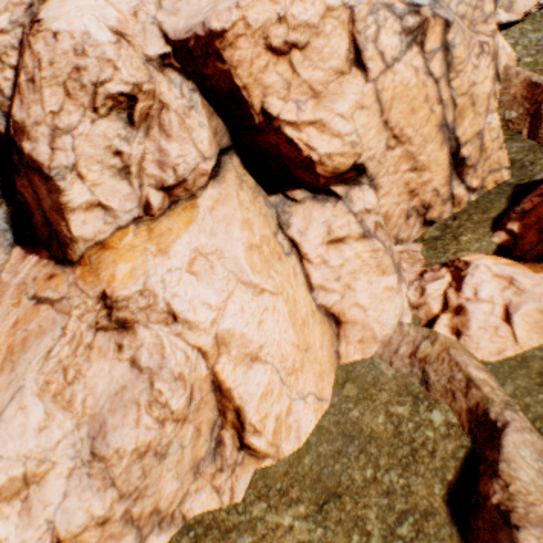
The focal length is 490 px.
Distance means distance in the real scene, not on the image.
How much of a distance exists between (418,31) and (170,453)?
19.8m

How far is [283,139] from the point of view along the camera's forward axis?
20.3m

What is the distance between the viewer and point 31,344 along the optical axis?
1810 centimetres

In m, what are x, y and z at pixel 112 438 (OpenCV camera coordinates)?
(-5.01, 5.06, 16.59)

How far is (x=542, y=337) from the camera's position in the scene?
20.8m

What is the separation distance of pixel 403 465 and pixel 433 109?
15.6m

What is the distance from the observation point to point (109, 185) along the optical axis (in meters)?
20.1

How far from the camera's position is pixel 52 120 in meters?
19.3

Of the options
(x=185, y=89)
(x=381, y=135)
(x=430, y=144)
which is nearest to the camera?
(x=185, y=89)

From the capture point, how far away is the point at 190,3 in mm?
22007

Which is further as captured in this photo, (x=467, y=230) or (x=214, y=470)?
(x=467, y=230)

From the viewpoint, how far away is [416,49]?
69.7 ft

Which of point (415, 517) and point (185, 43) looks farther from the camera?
point (185, 43)

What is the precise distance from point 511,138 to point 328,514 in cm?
2582

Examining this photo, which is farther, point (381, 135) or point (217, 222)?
point (381, 135)

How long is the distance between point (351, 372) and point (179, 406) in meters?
7.52

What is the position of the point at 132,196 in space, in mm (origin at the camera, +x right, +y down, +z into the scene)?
(-5797, -3215, 20167)

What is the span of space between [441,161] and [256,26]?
12564mm

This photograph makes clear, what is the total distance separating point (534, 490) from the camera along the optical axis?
15818 mm

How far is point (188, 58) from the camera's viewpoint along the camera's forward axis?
64.0ft

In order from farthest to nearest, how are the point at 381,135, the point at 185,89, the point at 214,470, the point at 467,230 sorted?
1. the point at 467,230
2. the point at 381,135
3. the point at 185,89
4. the point at 214,470

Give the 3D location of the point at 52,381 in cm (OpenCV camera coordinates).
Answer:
(-735, 353, 1739)

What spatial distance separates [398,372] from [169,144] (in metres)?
13.2
